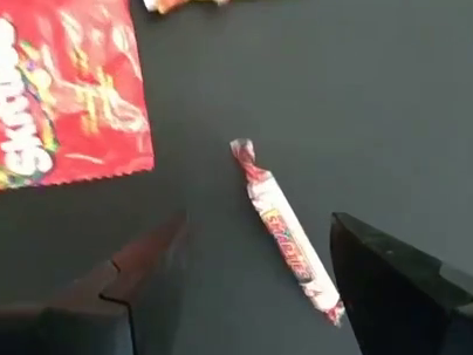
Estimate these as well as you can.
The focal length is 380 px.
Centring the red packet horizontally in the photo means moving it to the right.
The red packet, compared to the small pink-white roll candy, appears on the left side in the image.
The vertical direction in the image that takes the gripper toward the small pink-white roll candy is down.
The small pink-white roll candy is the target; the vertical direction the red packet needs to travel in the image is down.
